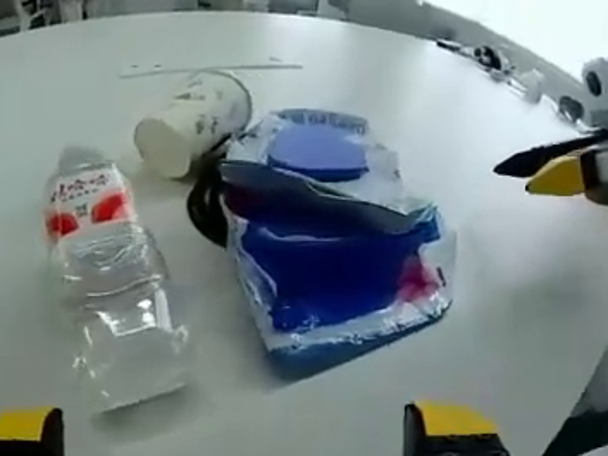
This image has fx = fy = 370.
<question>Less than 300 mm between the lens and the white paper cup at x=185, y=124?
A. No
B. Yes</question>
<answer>B. Yes</answer>
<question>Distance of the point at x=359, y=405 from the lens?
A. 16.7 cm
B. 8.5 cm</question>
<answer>A. 16.7 cm</answer>
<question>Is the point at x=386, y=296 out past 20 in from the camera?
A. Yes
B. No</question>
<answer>B. No</answer>
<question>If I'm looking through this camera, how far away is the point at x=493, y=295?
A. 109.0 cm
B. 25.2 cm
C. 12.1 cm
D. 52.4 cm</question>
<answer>B. 25.2 cm</answer>
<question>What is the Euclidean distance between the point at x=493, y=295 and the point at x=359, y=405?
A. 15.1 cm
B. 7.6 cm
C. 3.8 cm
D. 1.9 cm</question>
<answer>A. 15.1 cm</answer>
